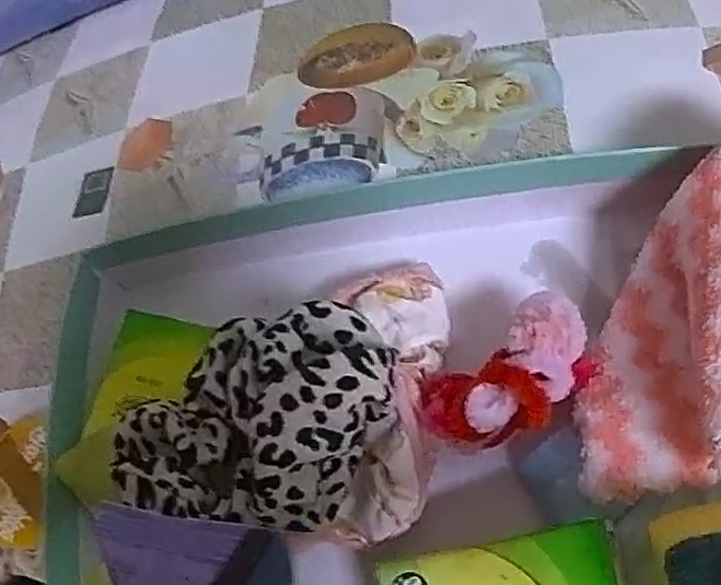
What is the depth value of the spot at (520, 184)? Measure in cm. Around 21.3 cm.
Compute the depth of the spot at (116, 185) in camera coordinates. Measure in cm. Around 29.5 cm.
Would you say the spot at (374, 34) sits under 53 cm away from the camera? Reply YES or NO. YES.
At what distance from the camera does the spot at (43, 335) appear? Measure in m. Around 0.273 m.
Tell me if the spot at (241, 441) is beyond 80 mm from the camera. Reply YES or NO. YES.
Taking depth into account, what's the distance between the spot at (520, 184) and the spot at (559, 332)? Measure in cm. Around 6.2 cm.
